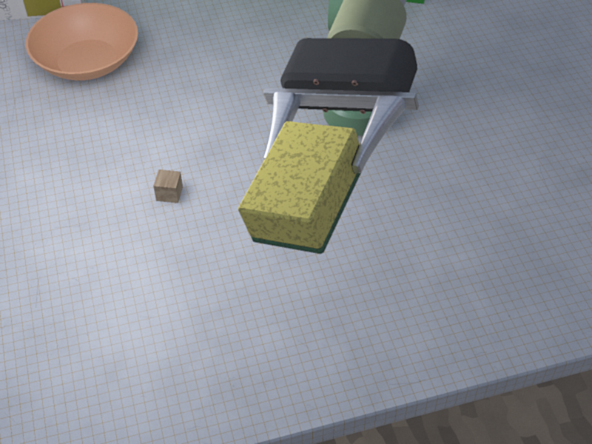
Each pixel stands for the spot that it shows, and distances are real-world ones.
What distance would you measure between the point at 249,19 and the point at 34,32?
0.910 feet

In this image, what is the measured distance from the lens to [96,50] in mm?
1178

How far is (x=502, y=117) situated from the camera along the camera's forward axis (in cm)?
110.0

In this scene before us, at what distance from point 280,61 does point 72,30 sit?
0.275m

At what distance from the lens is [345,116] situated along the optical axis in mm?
1057

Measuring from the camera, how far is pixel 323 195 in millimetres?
671

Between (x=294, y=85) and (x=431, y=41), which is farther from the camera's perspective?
(x=431, y=41)

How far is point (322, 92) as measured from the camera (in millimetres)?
762

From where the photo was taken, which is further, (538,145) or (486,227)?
(538,145)

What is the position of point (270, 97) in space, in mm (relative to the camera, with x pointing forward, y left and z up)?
(784, 22, 107)

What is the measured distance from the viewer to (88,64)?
116.1 cm

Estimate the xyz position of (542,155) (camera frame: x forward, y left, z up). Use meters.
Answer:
(1.058, -0.284, 0.077)

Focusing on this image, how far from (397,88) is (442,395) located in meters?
0.303

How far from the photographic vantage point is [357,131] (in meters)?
1.070

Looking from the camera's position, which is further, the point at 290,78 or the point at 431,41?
the point at 431,41

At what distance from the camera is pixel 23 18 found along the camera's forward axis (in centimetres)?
122.6

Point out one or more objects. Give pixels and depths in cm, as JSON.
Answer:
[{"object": "bowl", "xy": [82, 41], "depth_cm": 119.0}, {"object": "block", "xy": [168, 186], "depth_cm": 99.9}]

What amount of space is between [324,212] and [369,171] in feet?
1.237
